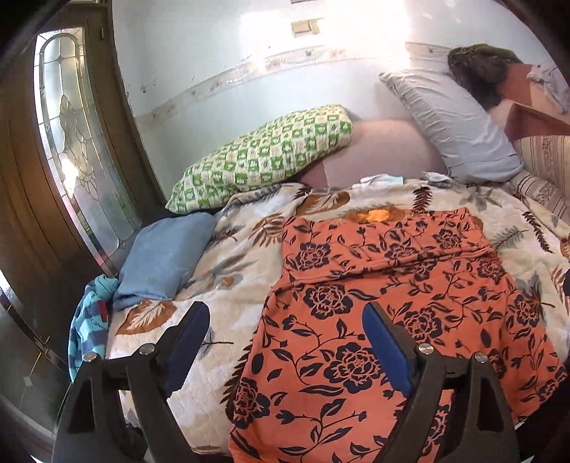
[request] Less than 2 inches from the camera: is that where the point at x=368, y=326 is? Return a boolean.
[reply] False
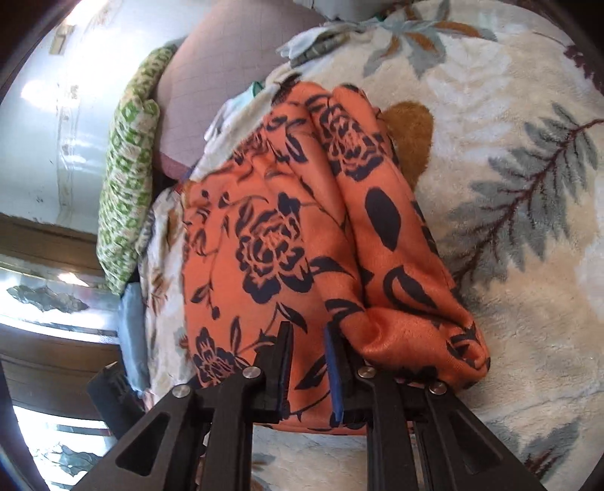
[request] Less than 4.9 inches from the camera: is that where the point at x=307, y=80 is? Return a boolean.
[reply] False
